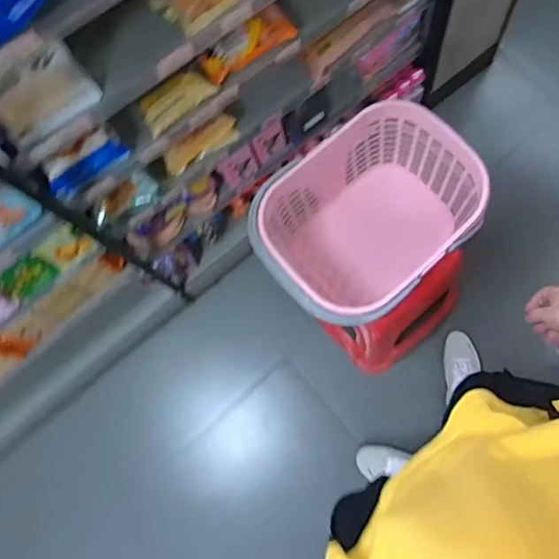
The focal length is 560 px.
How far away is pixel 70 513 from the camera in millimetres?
1937

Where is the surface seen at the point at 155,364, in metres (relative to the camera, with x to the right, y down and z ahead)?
(-0.368, 0.245, 1.834)

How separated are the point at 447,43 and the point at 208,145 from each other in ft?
2.491

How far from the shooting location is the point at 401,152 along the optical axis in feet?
3.903

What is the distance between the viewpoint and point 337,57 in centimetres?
117.4

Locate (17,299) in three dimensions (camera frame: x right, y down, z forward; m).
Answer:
(-0.488, 0.027, 1.142)

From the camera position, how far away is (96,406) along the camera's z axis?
181.5cm

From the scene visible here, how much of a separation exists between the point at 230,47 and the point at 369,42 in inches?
16.28

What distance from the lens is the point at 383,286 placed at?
1200mm

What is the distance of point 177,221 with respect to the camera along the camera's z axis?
4.426 feet

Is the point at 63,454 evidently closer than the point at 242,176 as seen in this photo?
No

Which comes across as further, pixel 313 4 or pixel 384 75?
pixel 384 75

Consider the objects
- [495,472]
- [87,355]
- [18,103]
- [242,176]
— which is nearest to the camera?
[495,472]

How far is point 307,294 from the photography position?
3.105 ft

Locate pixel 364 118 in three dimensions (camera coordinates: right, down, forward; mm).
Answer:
(172, -323, 1071)

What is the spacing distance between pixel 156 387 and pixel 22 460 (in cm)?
39.4

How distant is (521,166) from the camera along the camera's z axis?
2084 mm

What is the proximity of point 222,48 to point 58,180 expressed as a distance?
358 millimetres

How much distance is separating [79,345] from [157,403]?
1.188 feet

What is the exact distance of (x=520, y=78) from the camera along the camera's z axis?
1.882 m

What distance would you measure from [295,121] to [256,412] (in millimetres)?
909

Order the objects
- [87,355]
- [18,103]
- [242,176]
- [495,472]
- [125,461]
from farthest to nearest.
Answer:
1. [125,461]
2. [87,355]
3. [242,176]
4. [18,103]
5. [495,472]

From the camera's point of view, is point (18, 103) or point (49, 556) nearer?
point (18, 103)
